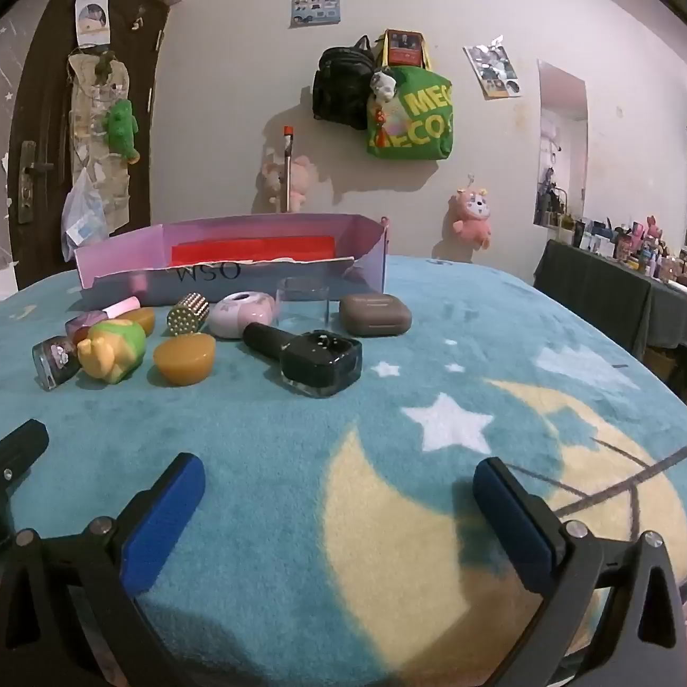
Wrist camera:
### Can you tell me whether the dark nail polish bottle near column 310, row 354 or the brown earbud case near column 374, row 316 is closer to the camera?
The dark nail polish bottle.

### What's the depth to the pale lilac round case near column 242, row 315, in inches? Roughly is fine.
~8 inches.

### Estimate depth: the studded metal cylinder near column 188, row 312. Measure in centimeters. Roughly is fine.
~21 centimeters.

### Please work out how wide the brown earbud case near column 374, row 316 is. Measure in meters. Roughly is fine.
~0.05 meters.

